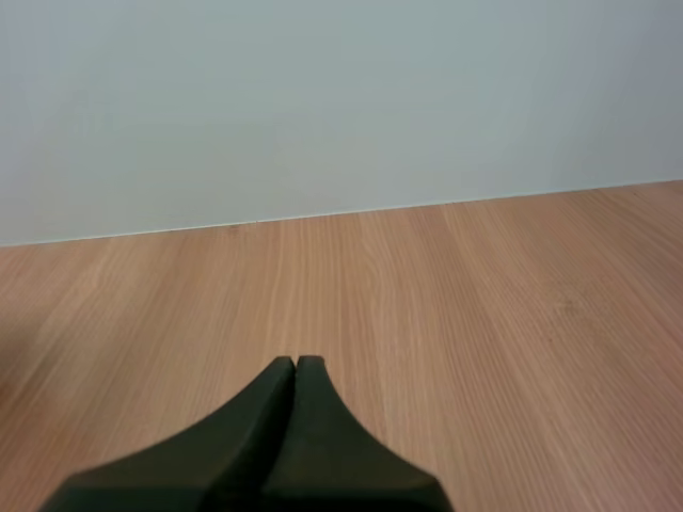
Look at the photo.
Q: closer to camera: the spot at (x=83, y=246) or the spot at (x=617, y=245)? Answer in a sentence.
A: Looking at the spot at (x=83, y=246) and the spot at (x=617, y=245), the camera sits closer to the spot at (x=617, y=245).
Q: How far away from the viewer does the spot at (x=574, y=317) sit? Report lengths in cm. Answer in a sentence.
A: From the lens, the spot at (x=574, y=317) is about 29.0 centimeters away.
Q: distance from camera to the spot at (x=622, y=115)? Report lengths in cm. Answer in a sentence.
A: The camera's distance to the spot at (x=622, y=115) comes out to 38.8 centimeters.
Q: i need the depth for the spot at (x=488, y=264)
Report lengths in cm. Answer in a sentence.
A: Judging by eye, the spot at (x=488, y=264) is 34.6 centimeters from the camera.
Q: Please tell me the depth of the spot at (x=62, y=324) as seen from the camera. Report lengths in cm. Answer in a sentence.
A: The spot at (x=62, y=324) is at a depth of 33.3 centimeters.
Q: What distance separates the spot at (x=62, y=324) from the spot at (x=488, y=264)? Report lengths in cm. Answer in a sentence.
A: The estimated distance from the spot at (x=488, y=264) to the spot at (x=62, y=324) is 35.3 centimeters.
